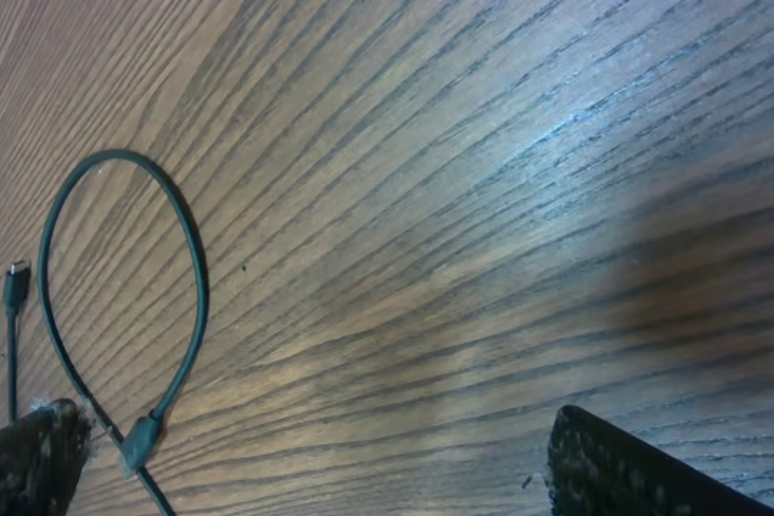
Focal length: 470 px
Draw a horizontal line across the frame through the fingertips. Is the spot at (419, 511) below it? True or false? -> true
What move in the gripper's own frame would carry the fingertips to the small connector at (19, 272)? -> left: 18.7 cm, then down: 5.4 cm, then forward: 17.8 cm
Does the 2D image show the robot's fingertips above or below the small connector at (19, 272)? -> below
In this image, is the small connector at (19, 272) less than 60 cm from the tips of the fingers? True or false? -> true
